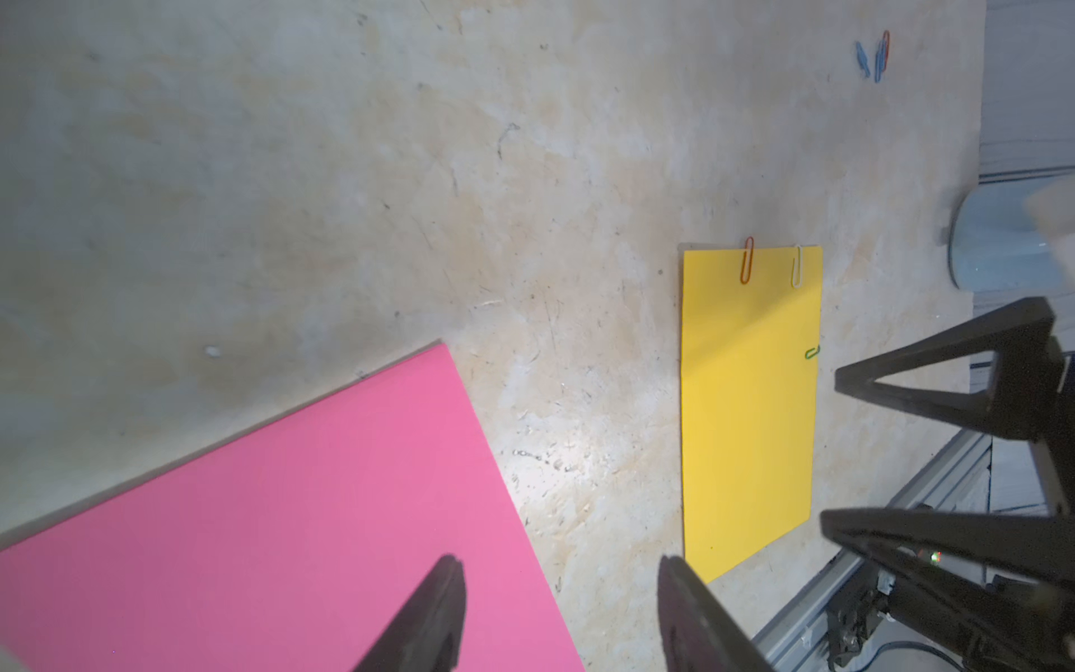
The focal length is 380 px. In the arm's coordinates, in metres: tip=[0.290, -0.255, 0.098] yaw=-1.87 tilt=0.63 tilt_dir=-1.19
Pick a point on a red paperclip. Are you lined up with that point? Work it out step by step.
Red paperclip: pixel (748, 248)
Going straight down, the gripper lands at: (461, 464)
Error right in the image ≈ 0.184 m
Error up in the image ≈ 0.101 m
Image right, in the arm's axes = (cos(yaw), sin(yaw)) = (cos(-1.87), sin(-1.87)) = (-0.295, -0.956)
Image up, in the arm's axes = (-sin(yaw), cos(yaw)) = (0.956, -0.295)
Move = error right · image right + error up · image up = 0.184 · (-0.295, -0.956) + 0.101 · (0.956, -0.295) = (0.042, -0.206) m
Target = tip + move = (0.290, -0.255) + (0.042, -0.206) = (0.332, -0.461) m
Length of the move = √(0.042² + (-0.206)²) = 0.210 m
Lined up (within 0.02 m)? 0.210 ≥ 0.02, so no
